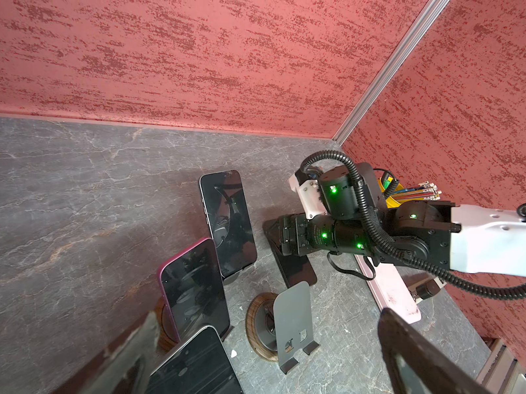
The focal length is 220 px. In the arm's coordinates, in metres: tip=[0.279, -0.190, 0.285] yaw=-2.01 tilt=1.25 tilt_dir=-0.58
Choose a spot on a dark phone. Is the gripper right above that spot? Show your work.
Dark phone: pixel (197, 371)
Spot straight below the gripper: (201, 373)
Offset right in the picture ≈ -0.004 m
Offset up in the picture ≈ 0.001 m
Picture right, in the arm's axes = (cos(yaw), sin(yaw)) = (cos(-2.01), sin(-2.01)) = (-0.425, -0.905)
Picture up, in the arm's axes = (-sin(yaw), cos(yaw)) = (0.905, -0.425)
Move = offset right · picture right + offset up · picture up = -0.004 · (-0.425, -0.905) + 0.001 · (0.905, -0.425) = (0.003, 0.003) m
Goal = tip + move = (0.279, -0.190) + (0.003, 0.003) = (0.282, -0.187) m
Length of the move = √(0.003² + 0.003²) = 0.004 m
Lined up (within 0.02 m)? 0.004 < 0.02, so yes
